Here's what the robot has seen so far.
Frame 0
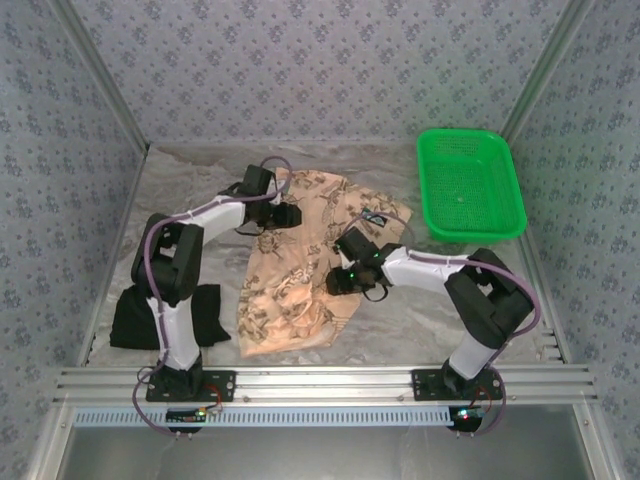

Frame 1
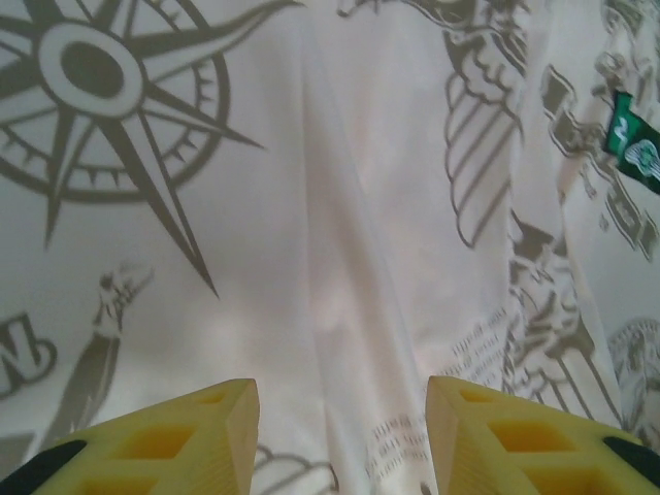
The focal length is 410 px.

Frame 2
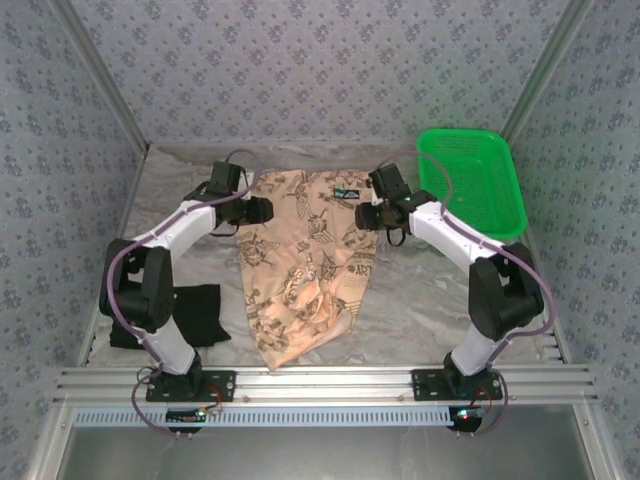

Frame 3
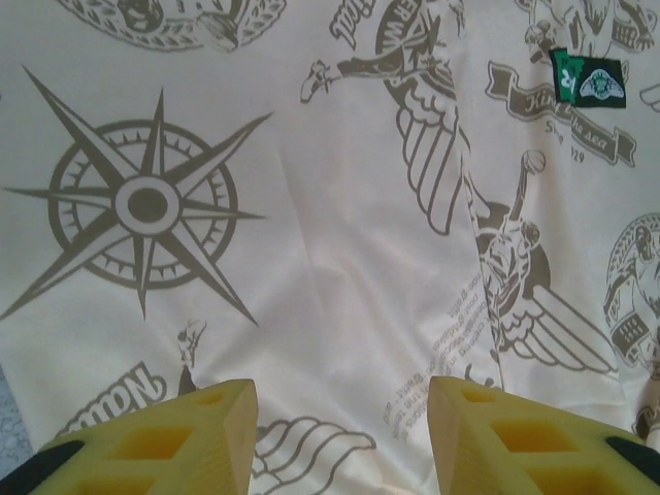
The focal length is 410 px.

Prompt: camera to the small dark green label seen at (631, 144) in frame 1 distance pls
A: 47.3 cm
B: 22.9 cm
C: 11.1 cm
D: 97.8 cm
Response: B

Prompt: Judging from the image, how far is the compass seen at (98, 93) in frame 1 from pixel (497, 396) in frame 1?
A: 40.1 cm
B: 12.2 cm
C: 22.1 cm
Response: B

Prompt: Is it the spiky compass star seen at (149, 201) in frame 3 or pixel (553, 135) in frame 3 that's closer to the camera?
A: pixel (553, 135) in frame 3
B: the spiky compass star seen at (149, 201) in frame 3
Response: B

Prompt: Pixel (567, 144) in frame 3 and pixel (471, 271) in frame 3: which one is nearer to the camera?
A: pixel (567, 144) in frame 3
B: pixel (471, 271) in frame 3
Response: B

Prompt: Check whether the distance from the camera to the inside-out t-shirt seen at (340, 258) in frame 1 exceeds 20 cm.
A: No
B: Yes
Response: A

